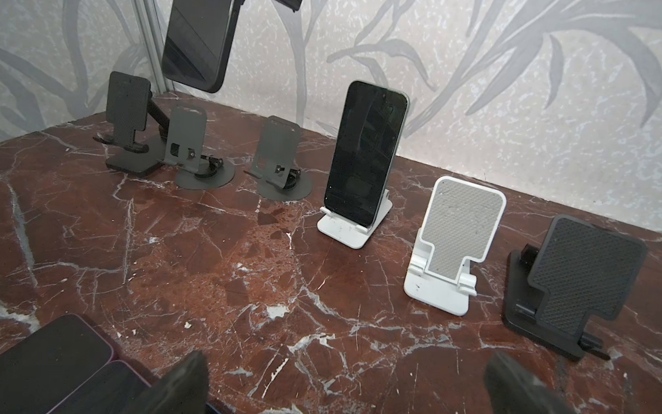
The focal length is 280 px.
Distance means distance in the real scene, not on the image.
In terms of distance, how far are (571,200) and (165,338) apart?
24.60 inches

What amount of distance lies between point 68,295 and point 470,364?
14.78 inches

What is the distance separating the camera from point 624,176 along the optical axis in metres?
0.426

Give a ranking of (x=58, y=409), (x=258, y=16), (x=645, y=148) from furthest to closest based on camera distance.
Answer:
(x=258, y=16) > (x=645, y=148) > (x=58, y=409)

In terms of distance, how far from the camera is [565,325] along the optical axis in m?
0.239

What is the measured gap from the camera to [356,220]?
0.337 meters

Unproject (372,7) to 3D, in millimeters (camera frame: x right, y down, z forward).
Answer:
(72, -318, 472)

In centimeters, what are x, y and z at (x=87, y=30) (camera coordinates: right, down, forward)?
(-49.2, -33.5, 59.1)

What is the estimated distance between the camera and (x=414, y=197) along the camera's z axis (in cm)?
43.4

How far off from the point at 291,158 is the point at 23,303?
0.287 metres

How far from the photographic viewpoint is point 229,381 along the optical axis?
22.7 cm

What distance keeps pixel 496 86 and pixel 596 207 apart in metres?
0.266

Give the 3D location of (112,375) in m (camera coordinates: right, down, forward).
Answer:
(-0.163, 0.118, 0.219)

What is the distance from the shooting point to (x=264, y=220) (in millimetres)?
371

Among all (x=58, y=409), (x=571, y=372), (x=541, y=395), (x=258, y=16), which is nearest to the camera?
(x=541, y=395)

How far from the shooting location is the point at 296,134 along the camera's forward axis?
1.214 feet

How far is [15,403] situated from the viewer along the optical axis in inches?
8.10

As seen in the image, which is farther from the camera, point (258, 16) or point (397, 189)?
point (258, 16)

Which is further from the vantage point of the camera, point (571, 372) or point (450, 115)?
point (450, 115)

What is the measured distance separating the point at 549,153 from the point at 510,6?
0.748ft

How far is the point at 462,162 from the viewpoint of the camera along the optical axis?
0.527 m

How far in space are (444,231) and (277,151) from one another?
23.3 cm

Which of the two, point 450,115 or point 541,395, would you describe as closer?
point 541,395
